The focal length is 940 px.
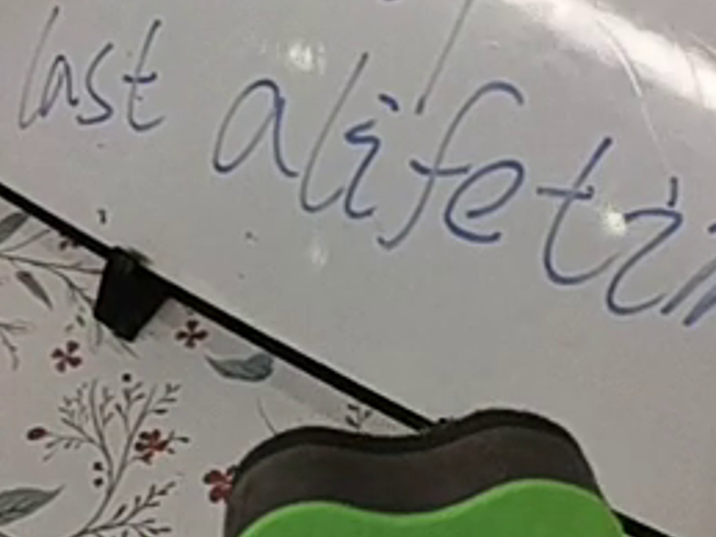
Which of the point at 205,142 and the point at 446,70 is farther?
the point at 205,142

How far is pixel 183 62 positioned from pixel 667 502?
0.762 ft

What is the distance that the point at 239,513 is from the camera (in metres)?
0.087

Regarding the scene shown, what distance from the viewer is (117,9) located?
362 millimetres

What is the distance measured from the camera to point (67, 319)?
1.282ft

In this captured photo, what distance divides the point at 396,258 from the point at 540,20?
9.1 cm

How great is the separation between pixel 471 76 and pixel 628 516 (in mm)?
148

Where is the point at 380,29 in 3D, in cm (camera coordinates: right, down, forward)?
(0.7, -7.9, 30.5)

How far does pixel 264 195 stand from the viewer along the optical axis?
33.5 cm

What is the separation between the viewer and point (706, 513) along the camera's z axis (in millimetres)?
269

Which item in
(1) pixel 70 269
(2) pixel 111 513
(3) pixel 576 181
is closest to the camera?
(3) pixel 576 181

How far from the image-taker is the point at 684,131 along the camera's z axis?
0.260m

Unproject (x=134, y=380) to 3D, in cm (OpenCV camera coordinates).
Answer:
(-9.0, 4.5, 36.9)

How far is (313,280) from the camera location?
329 millimetres

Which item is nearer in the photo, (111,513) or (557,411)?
(557,411)

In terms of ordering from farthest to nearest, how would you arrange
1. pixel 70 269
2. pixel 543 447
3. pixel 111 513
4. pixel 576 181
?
pixel 70 269 → pixel 111 513 → pixel 576 181 → pixel 543 447

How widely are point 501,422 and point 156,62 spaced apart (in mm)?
292

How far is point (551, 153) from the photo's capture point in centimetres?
28.1

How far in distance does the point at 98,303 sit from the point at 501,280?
0.543ft

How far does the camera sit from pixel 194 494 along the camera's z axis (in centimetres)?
33.9

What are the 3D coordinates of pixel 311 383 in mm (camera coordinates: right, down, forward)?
(-18, 44, 360)

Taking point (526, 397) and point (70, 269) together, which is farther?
point (70, 269)

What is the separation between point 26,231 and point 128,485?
142 mm
